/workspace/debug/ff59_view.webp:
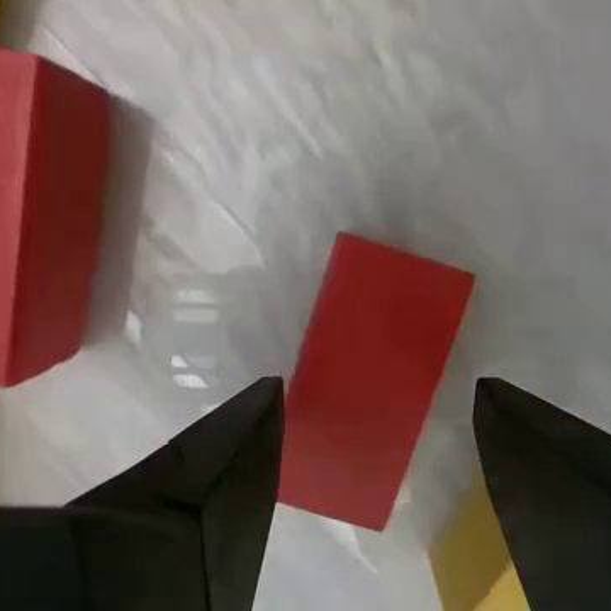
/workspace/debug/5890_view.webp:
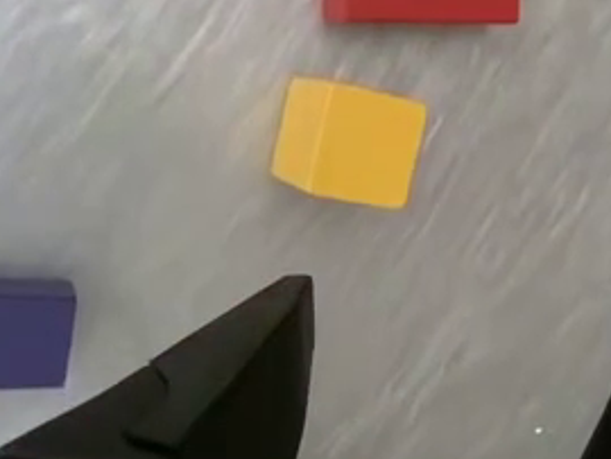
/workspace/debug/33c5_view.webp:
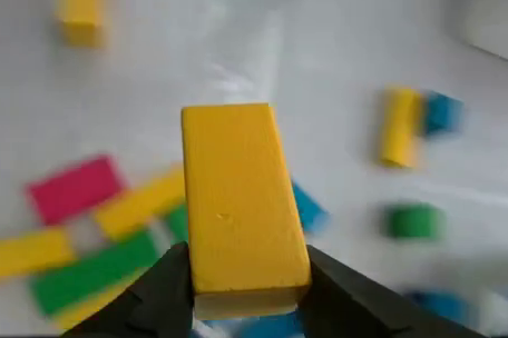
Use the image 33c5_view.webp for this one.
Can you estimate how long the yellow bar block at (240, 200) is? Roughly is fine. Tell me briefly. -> The length of the yellow bar block at (240, 200) is about 63 mm.
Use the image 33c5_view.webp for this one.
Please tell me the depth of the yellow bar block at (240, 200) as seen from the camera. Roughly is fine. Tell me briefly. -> The depth of the yellow bar block at (240, 200) is 97 mm.
